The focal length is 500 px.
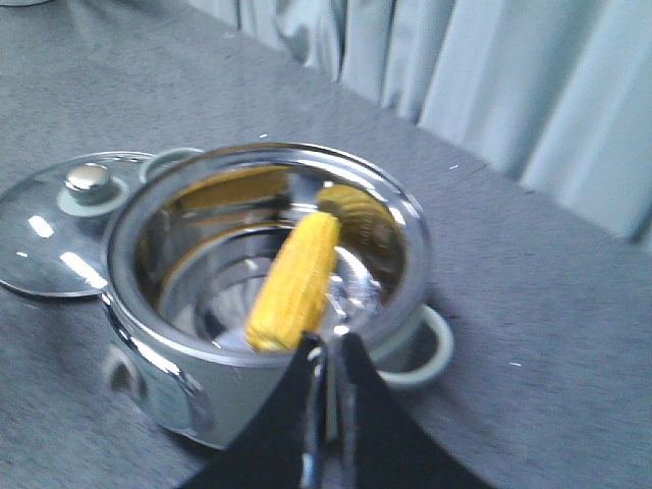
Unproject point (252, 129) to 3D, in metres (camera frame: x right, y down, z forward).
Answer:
(-0.114, -0.152, 0.729)

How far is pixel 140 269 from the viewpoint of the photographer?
1.217ft

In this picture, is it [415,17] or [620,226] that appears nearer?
[620,226]

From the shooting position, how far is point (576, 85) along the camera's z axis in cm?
56.3

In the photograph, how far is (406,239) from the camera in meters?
0.391

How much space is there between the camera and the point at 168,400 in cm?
32.2

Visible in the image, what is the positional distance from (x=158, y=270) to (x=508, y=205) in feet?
1.414

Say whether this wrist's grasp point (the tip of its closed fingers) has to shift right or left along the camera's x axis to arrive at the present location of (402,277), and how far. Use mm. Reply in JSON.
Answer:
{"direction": "right", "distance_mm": 53}

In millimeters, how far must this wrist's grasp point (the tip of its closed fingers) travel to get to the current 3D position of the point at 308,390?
29

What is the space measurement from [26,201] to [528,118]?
0.608 m

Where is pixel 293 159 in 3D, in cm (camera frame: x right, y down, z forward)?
(-3.3, -6.9, 46.0)

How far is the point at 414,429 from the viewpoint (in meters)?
0.077

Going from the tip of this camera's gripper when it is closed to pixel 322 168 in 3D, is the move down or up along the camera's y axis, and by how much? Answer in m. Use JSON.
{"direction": "up", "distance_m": 0.092}

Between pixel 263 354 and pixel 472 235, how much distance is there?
361mm

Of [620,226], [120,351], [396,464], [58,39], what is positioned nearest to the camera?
[396,464]

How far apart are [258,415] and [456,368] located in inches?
15.88

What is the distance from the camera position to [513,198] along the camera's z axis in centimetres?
64.3

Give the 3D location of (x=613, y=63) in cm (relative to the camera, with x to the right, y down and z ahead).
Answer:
(29.2, -17.5, 51.8)

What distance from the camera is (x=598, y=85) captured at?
1.773 ft

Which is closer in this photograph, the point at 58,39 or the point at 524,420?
the point at 524,420

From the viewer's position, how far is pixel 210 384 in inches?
11.90

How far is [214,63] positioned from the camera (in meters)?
0.877

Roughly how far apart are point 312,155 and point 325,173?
0.021 meters

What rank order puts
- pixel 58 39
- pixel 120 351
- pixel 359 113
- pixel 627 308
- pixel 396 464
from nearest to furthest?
pixel 396 464 → pixel 120 351 → pixel 627 308 → pixel 359 113 → pixel 58 39

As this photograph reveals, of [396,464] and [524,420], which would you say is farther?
[524,420]

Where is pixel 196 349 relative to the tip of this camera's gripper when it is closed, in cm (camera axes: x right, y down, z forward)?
(-8.0, 3.7, 18.0)

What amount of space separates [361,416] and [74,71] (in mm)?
908
